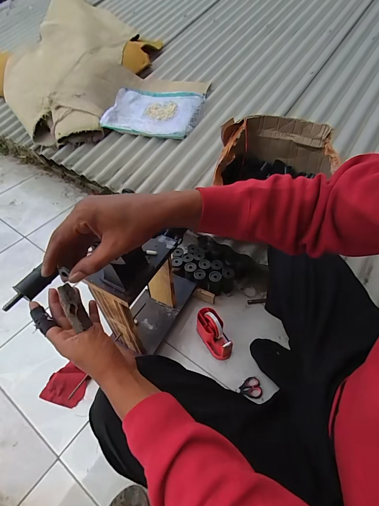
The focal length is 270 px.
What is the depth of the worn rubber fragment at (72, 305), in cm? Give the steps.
Opposite edges: (64, 283), (84, 331)
Real span: about 7.3 cm
Span in pixels = sqrt((84 - 64)^2 + (331 - 283)^2) = 52 px
Distance = focal length * real span / span in pixels = 270 * 7.3 / 52 = 37.9 cm
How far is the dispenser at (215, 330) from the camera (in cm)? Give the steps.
Opposite edges: (199, 310), (228, 358)
Real span: about 17.9 cm
Span in pixels = sqrt((228 - 199)^2 + (358 - 310)^2) = 56 px
Distance = focal length * real span / span in pixels = 270 * 17.9 / 56 = 86.3 cm
